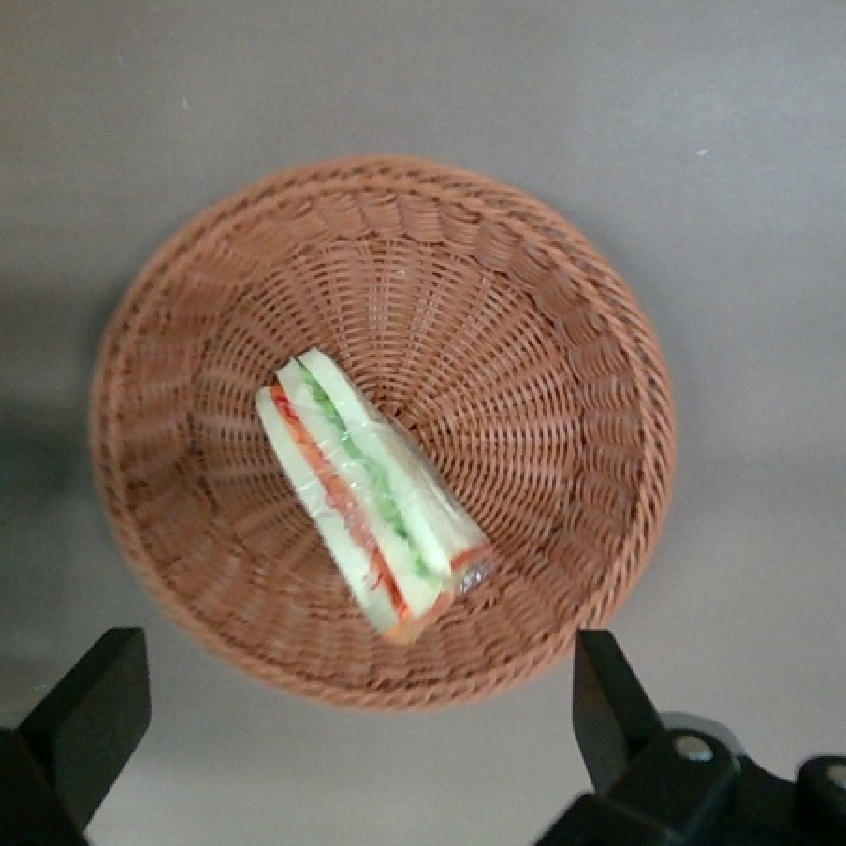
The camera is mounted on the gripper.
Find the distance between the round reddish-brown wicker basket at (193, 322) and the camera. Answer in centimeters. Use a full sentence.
The z-distance from the camera to the round reddish-brown wicker basket at (193, 322) is 37.7cm.
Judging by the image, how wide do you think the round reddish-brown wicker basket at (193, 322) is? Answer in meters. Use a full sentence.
The estimated width of the round reddish-brown wicker basket at (193, 322) is 0.286m.
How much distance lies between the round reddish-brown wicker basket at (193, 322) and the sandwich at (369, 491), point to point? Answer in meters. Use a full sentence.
As the crow flies, the round reddish-brown wicker basket at (193, 322) to the sandwich at (369, 491) is 0.135m.
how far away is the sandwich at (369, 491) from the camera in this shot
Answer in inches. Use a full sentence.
Measured from the camera, the sandwich at (369, 491) is 12.9in away.
